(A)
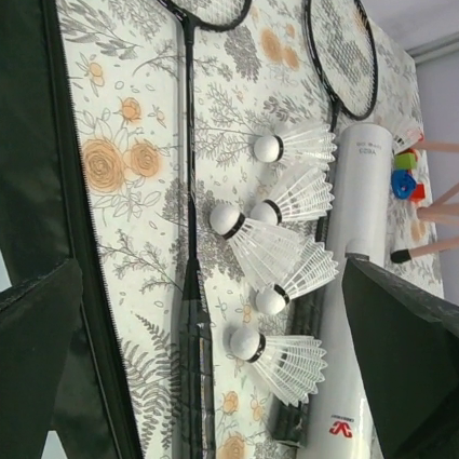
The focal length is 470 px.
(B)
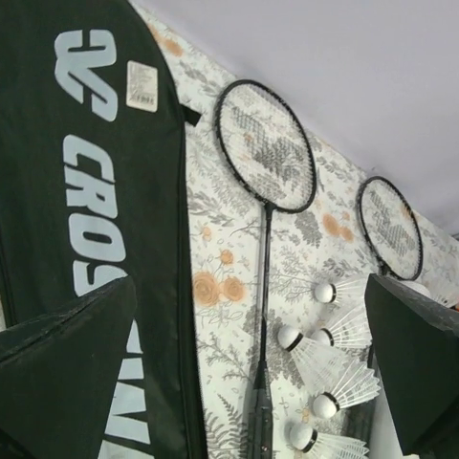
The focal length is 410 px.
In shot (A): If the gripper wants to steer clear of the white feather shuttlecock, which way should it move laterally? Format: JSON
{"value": "left"}

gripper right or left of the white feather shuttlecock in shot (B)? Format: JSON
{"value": "left"}

